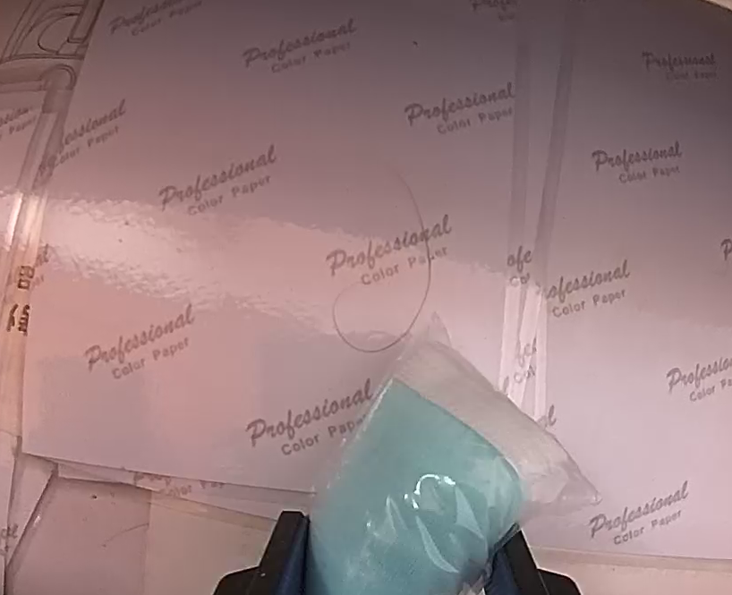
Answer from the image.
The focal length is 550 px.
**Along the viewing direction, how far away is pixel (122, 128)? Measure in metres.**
About 0.148 m.

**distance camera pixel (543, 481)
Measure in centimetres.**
10.5 cm.

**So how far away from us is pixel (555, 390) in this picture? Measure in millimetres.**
About 135 mm.

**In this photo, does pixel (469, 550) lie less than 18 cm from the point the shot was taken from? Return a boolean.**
True

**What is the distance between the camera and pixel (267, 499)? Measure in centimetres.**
Roughly 13.1 cm from the viewpoint.

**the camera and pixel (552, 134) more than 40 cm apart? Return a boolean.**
False

